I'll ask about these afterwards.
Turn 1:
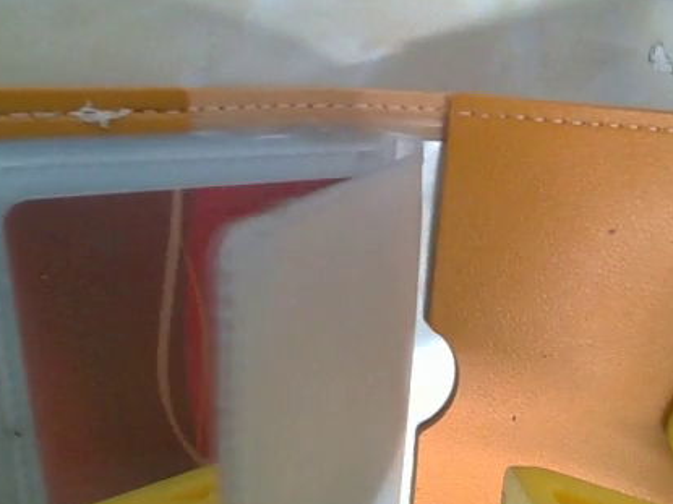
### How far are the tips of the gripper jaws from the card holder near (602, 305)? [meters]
0.052 meters

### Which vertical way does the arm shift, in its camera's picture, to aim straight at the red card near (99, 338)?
up

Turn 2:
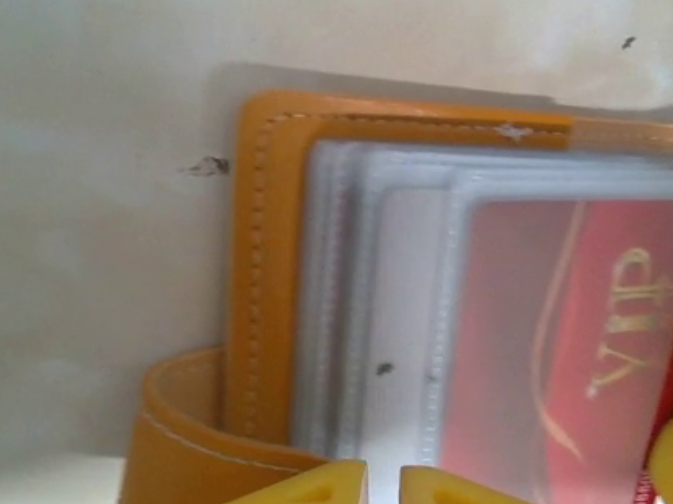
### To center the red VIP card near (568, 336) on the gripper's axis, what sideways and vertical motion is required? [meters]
right 0.032 meters and up 0.011 meters

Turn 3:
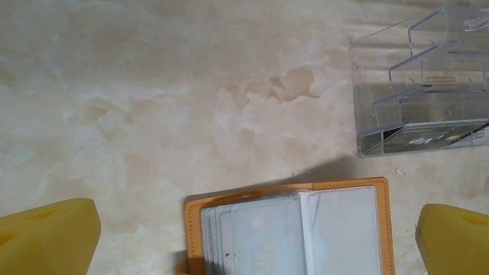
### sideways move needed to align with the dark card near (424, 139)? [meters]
right 0.136 meters

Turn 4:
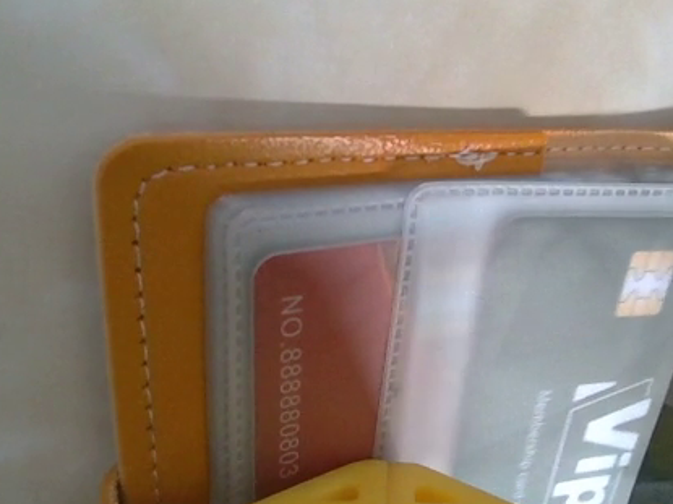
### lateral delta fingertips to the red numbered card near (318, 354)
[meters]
left 0.008 meters

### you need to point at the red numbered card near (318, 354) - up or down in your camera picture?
up

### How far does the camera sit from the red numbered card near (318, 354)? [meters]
0.079 meters

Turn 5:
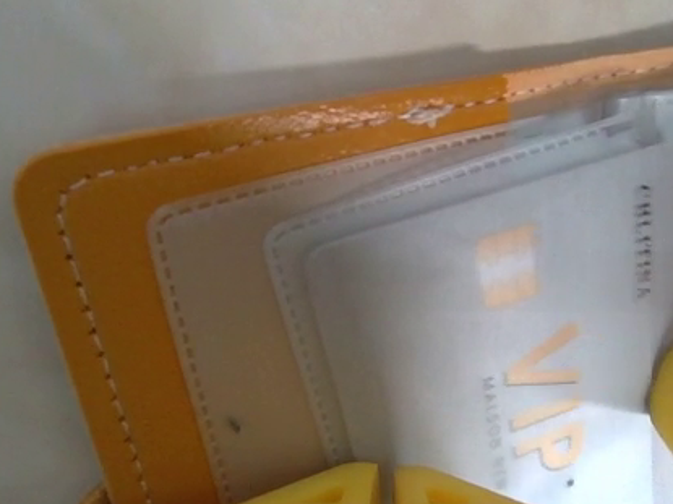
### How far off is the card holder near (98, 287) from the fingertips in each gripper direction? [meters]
left 0.031 meters, up 0.039 meters and back 0.009 meters

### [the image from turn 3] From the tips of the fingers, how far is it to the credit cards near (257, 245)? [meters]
0.157 meters

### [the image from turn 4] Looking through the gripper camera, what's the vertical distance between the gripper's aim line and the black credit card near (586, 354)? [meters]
up 0.016 meters

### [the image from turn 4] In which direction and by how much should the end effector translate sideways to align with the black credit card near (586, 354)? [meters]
right 0.031 meters

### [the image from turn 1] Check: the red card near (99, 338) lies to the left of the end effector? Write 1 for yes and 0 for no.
1

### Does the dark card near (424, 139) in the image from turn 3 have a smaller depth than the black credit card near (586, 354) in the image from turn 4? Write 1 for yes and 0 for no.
0

